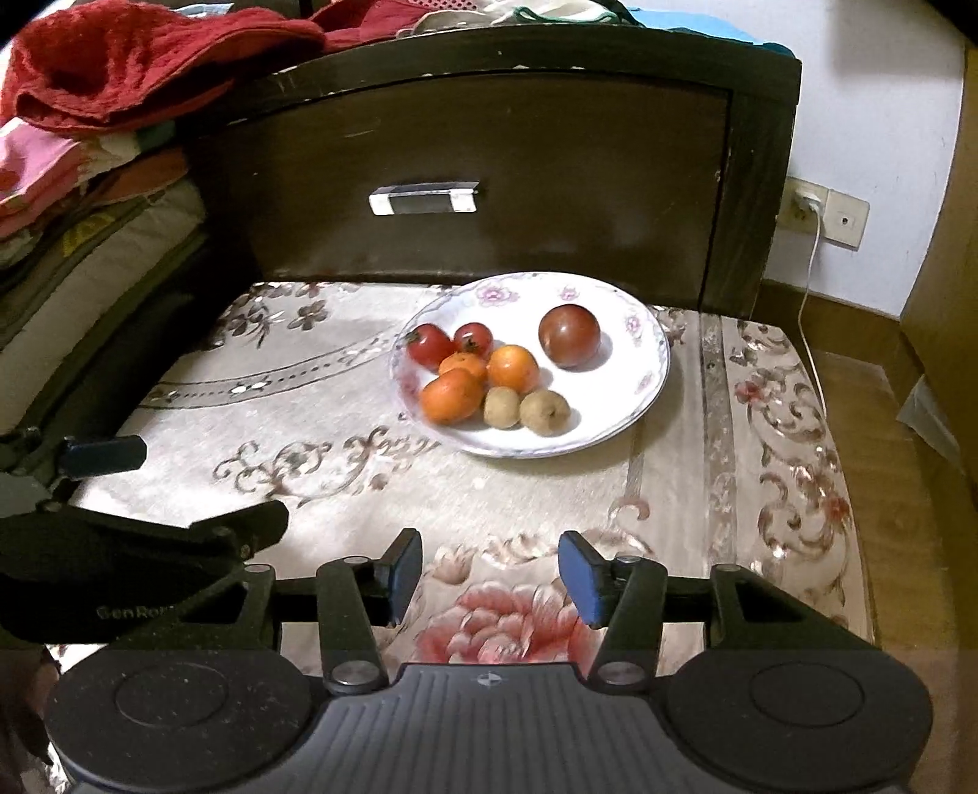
Operator: To reach where the small tan round fruit seen at <544, 411> sits, must the wall socket seen at <847, 213> move closer to the camera or farther from the camera?
Robot: closer
Operator: The wall socket seen at <847, 213> is fixed. To meet it, should the white flower-rimmed ceramic bowl seen at <616, 387> go farther from the camera or closer to the camera? Reply with one of those two words.
Robot: farther
Operator: Is the width of the small tan round fruit seen at <544, 411> under 5.5 cm? Return a boolean.
Robot: True
Operator: Relative position in the image: is the white flower-rimmed ceramic bowl seen at <616, 387> right or left of the wall socket seen at <847, 213>?
Robot: left
Operator: Looking from the small tan round fruit seen at <544, 411> in the image, is the wall socket seen at <847, 213> up or down?
Robot: up
